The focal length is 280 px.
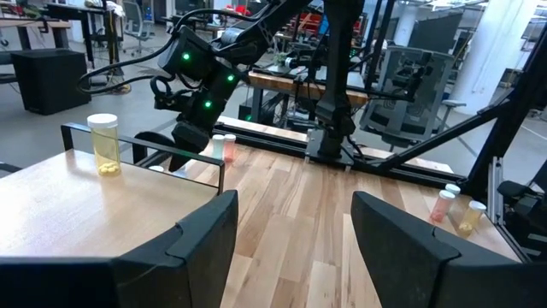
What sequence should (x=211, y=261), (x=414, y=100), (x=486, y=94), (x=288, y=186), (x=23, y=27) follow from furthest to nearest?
(x=486, y=94) → (x=23, y=27) → (x=414, y=100) → (x=288, y=186) → (x=211, y=261)

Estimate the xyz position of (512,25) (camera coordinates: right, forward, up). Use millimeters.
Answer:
(2927, 3379, 1613)

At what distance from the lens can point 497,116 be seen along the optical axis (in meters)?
0.582

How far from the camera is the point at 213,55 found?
0.453 meters

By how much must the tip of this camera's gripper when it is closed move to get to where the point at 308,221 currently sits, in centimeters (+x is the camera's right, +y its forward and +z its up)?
(5.0, 39.7, -10.0)

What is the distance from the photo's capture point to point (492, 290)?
1.84 inches

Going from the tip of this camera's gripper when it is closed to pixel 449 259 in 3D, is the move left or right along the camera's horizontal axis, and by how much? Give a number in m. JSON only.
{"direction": "right", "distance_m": 0.027}

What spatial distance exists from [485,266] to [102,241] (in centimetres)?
25.1

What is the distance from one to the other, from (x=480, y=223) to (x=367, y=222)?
638 mm

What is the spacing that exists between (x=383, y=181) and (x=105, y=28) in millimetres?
4118

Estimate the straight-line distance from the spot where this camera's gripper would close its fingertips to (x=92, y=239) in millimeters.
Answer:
198

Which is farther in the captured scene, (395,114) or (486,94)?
(486,94)

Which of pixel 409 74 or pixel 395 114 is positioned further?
pixel 395 114

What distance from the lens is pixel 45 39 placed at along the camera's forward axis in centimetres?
305.3

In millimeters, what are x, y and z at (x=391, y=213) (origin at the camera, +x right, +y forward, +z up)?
(35, 83, -17)

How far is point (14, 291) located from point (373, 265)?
0.085 m

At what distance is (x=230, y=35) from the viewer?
46.0cm

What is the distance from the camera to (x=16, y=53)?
2.471 meters

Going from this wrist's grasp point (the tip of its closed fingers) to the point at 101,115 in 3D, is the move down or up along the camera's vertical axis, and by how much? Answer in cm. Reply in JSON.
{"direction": "up", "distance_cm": 6.2}

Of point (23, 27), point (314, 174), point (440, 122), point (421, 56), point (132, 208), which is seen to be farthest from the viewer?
point (23, 27)

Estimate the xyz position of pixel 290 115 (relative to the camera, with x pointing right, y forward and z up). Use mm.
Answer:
(146, 2702, 391)

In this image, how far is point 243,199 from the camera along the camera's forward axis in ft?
1.773

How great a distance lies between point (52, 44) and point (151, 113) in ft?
4.547

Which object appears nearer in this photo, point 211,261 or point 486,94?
point 211,261

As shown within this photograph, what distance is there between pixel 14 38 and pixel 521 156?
5.960 meters

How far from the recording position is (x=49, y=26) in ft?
9.395

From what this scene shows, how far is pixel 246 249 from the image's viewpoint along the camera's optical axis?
1.402 feet
